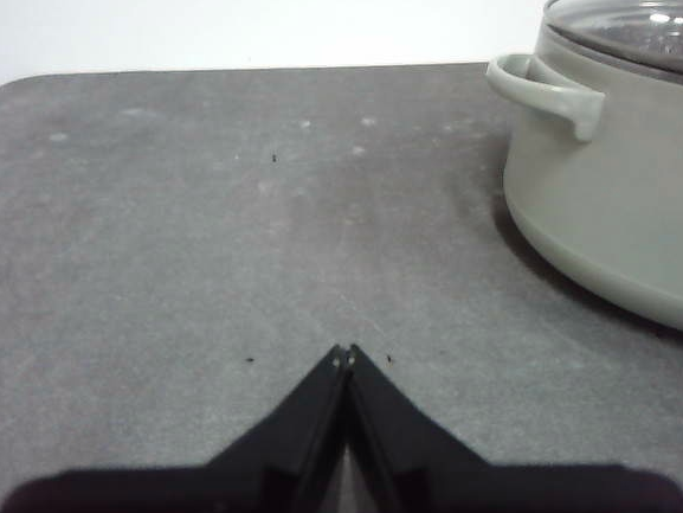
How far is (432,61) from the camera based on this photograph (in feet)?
2.44

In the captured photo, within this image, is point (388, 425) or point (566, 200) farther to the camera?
point (566, 200)

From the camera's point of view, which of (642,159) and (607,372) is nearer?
(642,159)

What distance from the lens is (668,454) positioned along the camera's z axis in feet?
0.77

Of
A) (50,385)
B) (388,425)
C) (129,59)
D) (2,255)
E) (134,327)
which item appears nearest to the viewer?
(388,425)

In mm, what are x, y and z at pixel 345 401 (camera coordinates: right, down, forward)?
(1, 30, 111)

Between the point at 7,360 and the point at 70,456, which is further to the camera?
the point at 7,360

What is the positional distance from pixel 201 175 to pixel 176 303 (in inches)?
6.67

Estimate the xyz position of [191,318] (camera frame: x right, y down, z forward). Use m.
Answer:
(-0.087, 0.036, 0.311)

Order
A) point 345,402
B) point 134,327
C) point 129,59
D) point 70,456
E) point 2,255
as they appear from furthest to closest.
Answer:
1. point 129,59
2. point 2,255
3. point 134,327
4. point 70,456
5. point 345,402

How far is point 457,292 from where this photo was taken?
32.8 cm

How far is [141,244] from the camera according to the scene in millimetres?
374

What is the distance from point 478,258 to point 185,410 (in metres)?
0.20

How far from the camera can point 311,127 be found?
546mm

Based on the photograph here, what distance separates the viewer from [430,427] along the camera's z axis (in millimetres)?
90

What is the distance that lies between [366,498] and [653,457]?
0.18 m

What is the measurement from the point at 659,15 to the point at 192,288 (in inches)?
14.35

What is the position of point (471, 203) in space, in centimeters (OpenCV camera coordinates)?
(10.0, -4.1, 41.4)

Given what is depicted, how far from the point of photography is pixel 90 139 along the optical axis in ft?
1.73

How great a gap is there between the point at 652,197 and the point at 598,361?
89mm

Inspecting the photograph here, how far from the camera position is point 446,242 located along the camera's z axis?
372 millimetres

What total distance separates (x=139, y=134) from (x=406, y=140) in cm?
26.3

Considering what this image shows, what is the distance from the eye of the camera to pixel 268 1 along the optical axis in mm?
682
